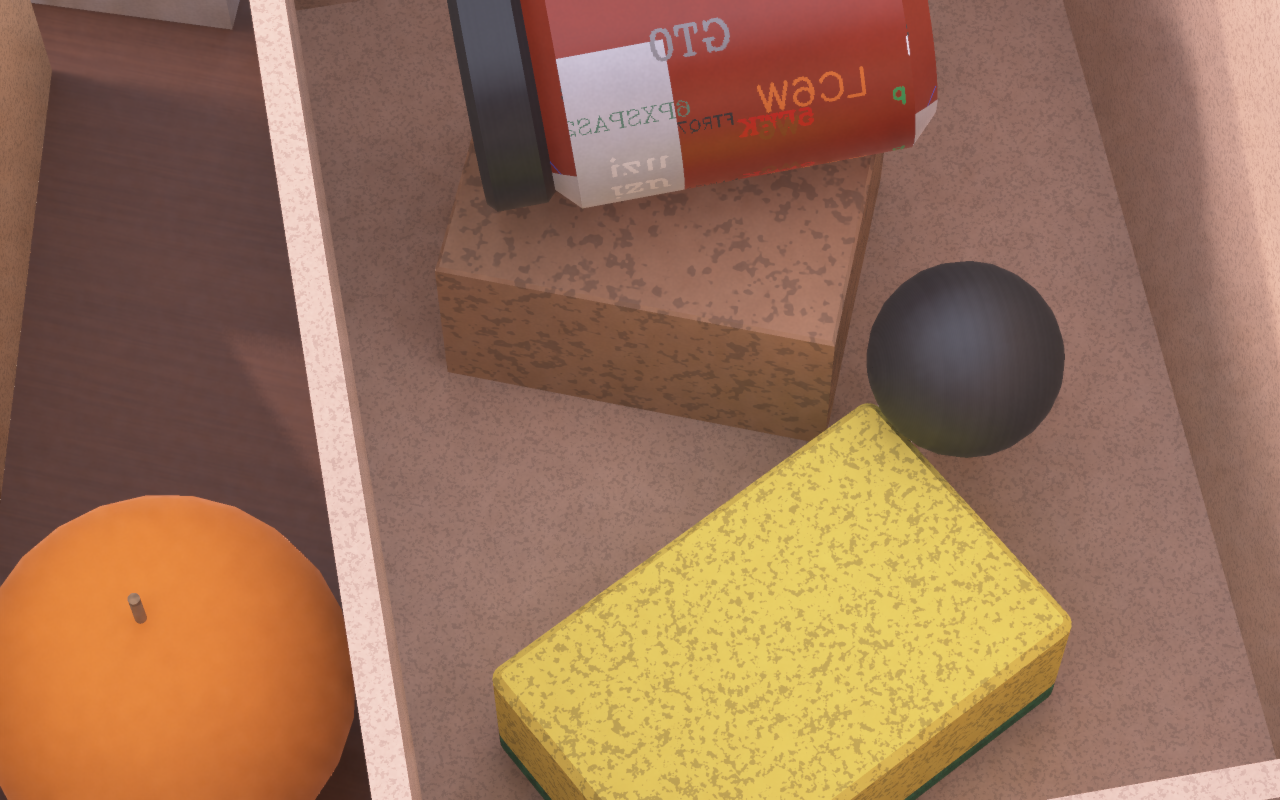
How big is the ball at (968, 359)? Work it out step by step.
True size ≈ 4.2 cm
Edges: (868, 346), (1063, 372)
Apparent size = sqrt((1063 - 868)^2 + (372 - 346)^2) = 197 px
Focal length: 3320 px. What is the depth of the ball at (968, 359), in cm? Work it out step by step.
Depth = focal length * true size / apparent size = 3320 * 4.2 / 197 = 70.8 cm
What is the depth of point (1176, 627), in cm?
74.6
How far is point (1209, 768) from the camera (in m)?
0.731
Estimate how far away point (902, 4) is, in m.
0.684
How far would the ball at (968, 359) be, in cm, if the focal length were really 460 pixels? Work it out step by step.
Depth = focal length * true size / apparent size = 460 * 4.2 / 197 = 9.8 cm
